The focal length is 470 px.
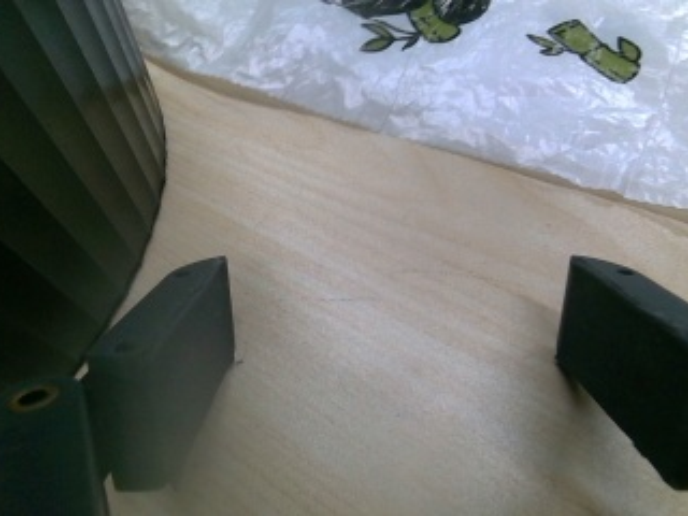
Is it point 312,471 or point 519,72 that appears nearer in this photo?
point 312,471

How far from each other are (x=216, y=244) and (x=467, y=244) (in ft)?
0.211

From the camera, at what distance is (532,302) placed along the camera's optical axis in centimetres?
11.0

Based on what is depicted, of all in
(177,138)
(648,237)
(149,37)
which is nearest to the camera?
(648,237)

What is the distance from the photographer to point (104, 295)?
0.305ft

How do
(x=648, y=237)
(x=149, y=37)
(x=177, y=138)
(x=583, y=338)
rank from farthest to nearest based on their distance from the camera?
(x=149, y=37) > (x=177, y=138) > (x=648, y=237) > (x=583, y=338)

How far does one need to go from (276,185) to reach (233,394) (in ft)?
0.186

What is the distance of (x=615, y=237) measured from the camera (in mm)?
117

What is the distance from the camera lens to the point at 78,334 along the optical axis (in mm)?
87

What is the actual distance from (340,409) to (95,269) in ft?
0.185

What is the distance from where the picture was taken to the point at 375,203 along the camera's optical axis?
12.5 centimetres

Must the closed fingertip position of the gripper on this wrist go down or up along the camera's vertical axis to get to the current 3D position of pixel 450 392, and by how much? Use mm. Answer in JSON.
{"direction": "down", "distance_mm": 23}

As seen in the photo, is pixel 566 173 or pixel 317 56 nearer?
pixel 566 173

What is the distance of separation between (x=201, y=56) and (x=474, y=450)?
0.143 metres

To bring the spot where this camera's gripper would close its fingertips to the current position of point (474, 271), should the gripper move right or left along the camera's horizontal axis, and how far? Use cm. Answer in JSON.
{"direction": "right", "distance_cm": 2.0}

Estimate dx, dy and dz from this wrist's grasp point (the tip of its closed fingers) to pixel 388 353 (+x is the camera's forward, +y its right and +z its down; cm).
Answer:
(-0.7, -0.2, 1.5)

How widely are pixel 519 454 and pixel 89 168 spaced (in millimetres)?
99

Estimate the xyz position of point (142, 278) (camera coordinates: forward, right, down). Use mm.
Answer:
(103, -44, 4)

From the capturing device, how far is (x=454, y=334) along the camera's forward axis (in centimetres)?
10.7

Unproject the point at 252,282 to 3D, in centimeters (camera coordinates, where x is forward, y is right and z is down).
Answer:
(11.5, -2.2, 0.6)

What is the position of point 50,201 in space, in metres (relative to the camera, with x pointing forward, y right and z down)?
(0.075, -0.047, -0.009)

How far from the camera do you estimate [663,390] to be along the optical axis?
6.5 centimetres

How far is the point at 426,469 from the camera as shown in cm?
9.3

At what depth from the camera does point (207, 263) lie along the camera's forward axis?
87mm

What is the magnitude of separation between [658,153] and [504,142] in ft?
0.144

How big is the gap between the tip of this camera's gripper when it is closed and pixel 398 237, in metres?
0.014

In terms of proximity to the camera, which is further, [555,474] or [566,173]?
[566,173]
